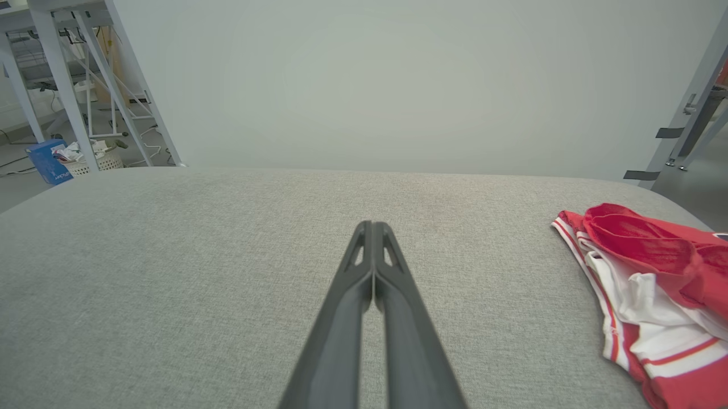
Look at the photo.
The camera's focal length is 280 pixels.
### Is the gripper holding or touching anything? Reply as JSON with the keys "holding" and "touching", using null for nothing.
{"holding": null, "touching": null}

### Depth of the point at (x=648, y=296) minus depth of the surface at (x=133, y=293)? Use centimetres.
Approximately -6.6 cm

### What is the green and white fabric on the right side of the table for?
The fabric is red and white, not green; its purpose isn't clear.

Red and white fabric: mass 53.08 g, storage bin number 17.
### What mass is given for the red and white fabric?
53.08 g

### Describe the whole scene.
A closed gripper points out over a mostly bare, light grey surface, with red and white fabric bunched at the right edge. Behind it is a plain pale panel. At the upper left there is a white metal frame with a blue item and a whitish basket on the floor, and a metal door or panel with hinges is at the far right.

